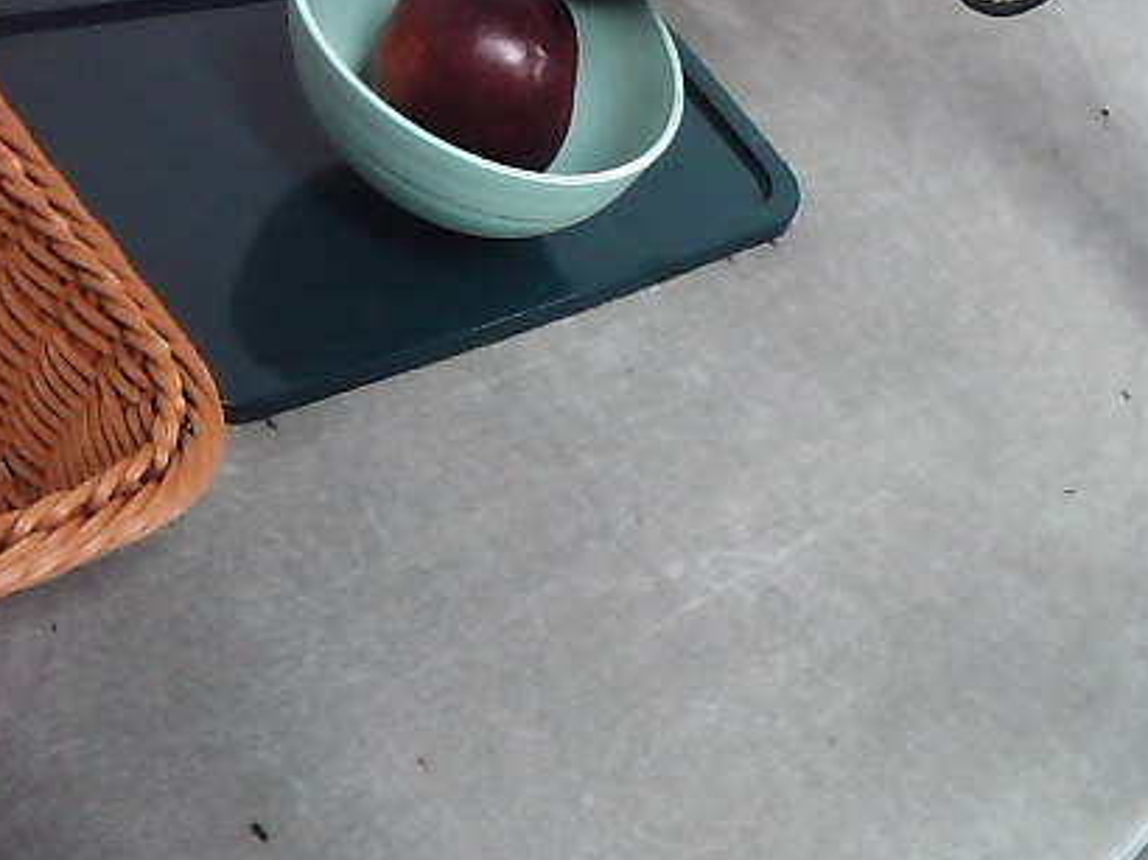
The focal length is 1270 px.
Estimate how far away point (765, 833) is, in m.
0.367
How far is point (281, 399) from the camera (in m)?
0.365
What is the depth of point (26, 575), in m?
0.256
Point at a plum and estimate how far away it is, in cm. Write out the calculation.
Pixel: (485, 54)
Endpoints: (385, 23), (575, 90)
Apparent span = √((575 − 385)² + (90 − 23)²) = 201 px
Actual span ≈ 5.9 cm
Distance = focal length × actual span / apparent span = 1270 × 5.9 / 201 = 37.3 cm
